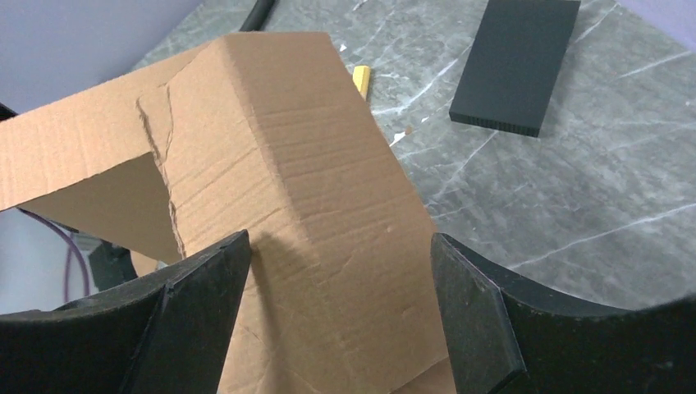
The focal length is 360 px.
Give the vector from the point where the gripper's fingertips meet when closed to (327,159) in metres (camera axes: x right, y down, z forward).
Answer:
(-0.007, -0.035, 0.016)

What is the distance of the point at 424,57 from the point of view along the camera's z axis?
474mm

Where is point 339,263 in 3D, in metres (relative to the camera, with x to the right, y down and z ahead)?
(-0.006, 0.028, 0.145)

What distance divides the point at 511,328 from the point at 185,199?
154 mm

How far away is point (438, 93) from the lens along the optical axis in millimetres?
453

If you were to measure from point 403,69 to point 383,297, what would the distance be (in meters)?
0.402

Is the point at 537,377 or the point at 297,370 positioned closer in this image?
the point at 537,377

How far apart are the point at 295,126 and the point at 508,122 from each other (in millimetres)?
299

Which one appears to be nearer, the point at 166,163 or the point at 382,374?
the point at 382,374

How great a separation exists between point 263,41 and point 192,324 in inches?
5.62

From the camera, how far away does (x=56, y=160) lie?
7.24 inches

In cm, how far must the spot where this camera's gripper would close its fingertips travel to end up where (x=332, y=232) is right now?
0.5

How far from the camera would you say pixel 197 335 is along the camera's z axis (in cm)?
9.8

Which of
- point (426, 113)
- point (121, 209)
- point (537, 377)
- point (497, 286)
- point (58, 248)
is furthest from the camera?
point (58, 248)

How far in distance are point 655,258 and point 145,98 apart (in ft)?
1.417

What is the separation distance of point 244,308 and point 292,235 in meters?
0.039

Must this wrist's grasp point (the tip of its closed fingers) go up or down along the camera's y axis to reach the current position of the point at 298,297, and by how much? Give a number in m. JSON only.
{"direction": "down", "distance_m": 0.022}

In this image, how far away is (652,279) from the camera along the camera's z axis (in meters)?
0.326

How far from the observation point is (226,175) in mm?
163

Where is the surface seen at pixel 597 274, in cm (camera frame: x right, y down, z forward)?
(23.7, 7.7, 34.3)

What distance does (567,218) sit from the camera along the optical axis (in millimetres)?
365

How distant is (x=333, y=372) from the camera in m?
0.132

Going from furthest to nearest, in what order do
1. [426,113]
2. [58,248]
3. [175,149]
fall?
1. [58,248]
2. [426,113]
3. [175,149]

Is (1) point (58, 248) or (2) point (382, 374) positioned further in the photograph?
(1) point (58, 248)

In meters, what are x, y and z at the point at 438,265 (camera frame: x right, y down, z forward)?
(0.032, 0.027, 0.135)

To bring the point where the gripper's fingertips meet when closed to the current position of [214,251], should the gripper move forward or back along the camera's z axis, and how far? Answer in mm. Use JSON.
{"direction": "back", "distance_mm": 34}

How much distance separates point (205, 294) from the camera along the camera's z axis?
0.103m
